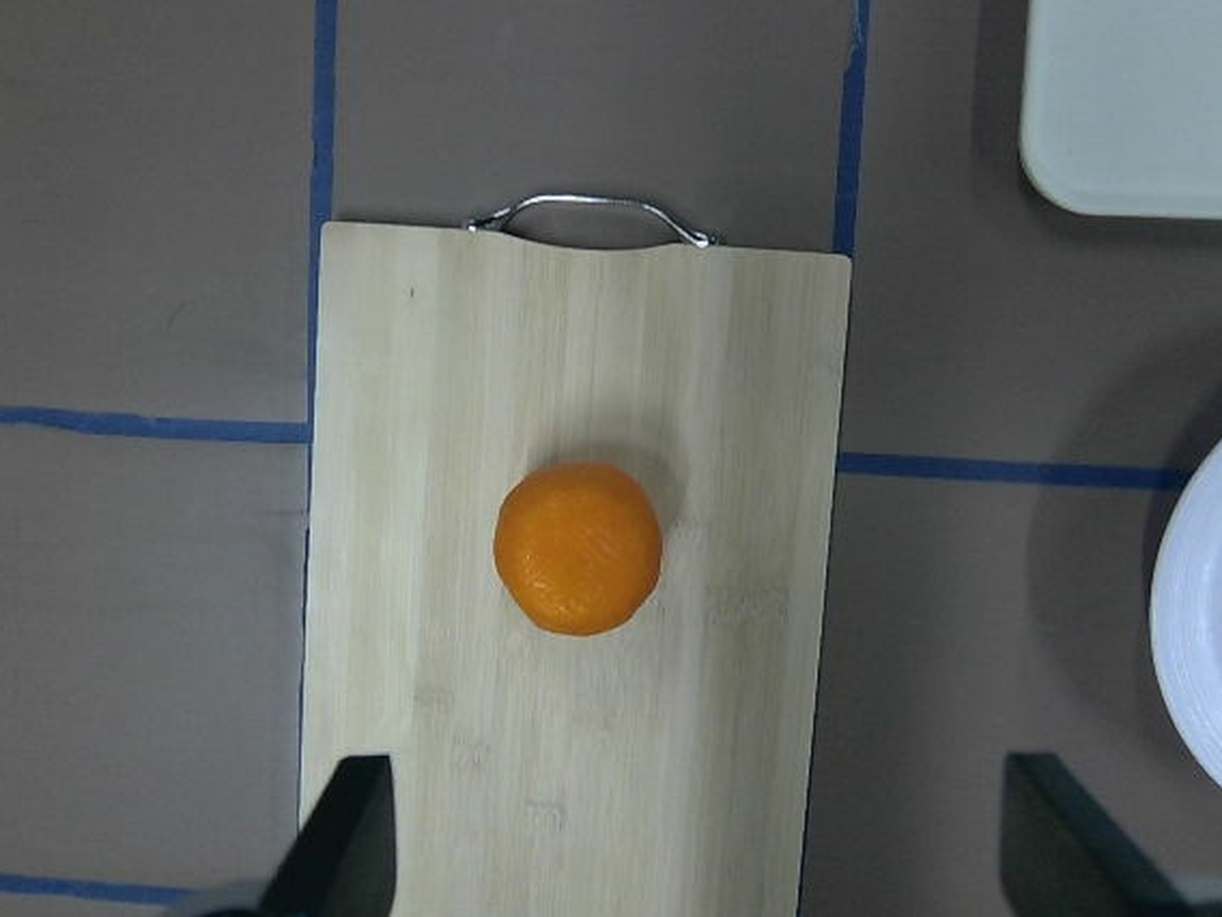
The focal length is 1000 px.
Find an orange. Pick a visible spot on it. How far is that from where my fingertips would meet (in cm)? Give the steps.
Where the fingertips would meet: pixel (689, 779), depth ≈ 16.0 cm
Orange: pixel (579, 541), depth ≈ 39.4 cm
Forward = object depth - fingertip depth = 39.4 - 16.0 = 23.4 cm
Right of the fingertips ≈ -2.5 cm
Down from the fingertips ≈ -1.0 cm
Total distance = √(forward² + right² + down²) = √(23.4² + (-2.5)² + (-1.0)²) = 23.6 cm
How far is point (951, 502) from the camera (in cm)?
46.8
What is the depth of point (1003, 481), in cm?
46.7
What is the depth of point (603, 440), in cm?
45.8
